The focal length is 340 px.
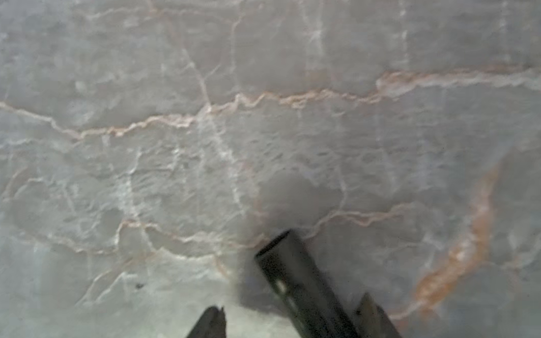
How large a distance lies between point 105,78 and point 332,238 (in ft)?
0.287

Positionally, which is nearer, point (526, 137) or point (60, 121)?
point (526, 137)

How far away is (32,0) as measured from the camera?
0.118m

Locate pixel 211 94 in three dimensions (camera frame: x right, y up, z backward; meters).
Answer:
(-0.018, 0.022, -0.106)

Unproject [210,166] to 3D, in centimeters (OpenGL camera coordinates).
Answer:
(-1.8, 0.1, -10.8)

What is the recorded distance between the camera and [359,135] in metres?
0.096

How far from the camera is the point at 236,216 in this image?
10.8 cm

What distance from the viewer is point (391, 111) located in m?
0.093

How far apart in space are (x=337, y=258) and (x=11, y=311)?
0.117 meters

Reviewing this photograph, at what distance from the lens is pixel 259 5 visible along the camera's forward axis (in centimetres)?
9.9

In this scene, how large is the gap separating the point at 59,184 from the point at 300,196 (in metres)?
0.083

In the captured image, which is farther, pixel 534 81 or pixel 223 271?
pixel 223 271

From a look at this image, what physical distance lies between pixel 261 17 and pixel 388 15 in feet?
0.121

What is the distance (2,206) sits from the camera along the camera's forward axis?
0.426ft

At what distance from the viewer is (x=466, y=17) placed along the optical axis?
85mm

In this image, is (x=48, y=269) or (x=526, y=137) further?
(x=48, y=269)

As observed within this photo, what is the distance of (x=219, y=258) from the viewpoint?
111mm

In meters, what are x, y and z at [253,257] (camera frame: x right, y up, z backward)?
(-0.005, -0.025, -0.108)

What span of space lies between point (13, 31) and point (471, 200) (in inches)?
6.15

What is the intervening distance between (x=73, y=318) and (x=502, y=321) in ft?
0.439

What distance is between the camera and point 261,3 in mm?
99
